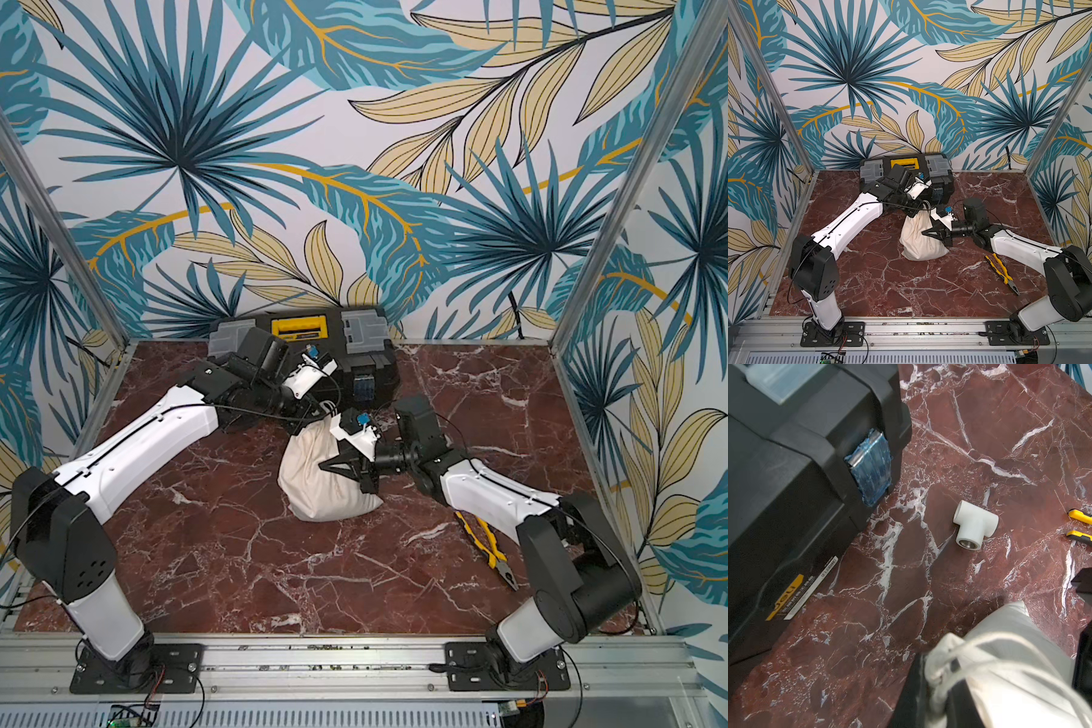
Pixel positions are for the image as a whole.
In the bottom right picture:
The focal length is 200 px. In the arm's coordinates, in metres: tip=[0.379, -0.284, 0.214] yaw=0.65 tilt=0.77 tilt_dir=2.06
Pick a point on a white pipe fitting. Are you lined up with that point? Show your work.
White pipe fitting: pixel (975, 525)
Where the gripper would land, going straight down: (934, 660)
Offset right in the picture ≈ 0.085 m
Offset up in the picture ≈ 0.131 m
Picture right, in the arm's axes = (cos(yaw), sin(yaw)) = (cos(0.65), sin(0.65)) = (0.796, 0.605)
Picture up, in the arm's axes = (-sin(yaw), cos(yaw)) = (-0.605, 0.796)
Move = offset right × picture right + offset up × picture up = 0.085 × (0.796, 0.605) + 0.131 × (-0.605, 0.796) = (-0.012, 0.156) m
Target = tip + move = (0.379, -0.284) + (-0.012, 0.156) = (0.367, -0.128) m
Distance to move = √((-0.012)² + 0.156²) = 0.156 m
Lined up (within 0.02 m)? 0.156 ≥ 0.02, so no
